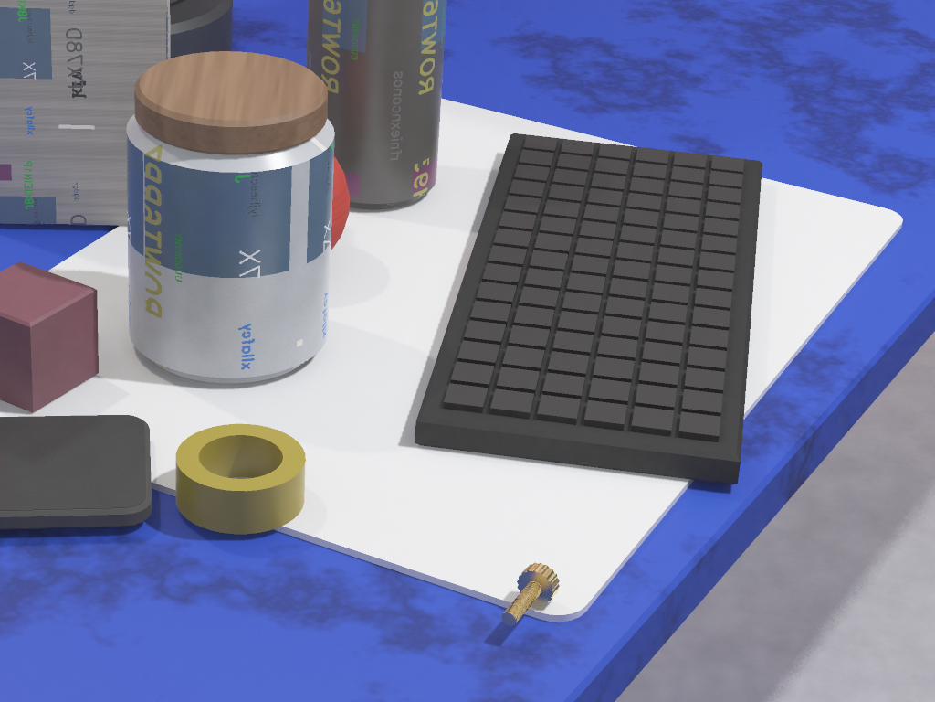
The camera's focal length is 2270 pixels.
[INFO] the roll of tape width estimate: 1.9 inches
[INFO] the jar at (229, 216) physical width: 3.3 inches
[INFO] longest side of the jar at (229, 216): 5.5 inches
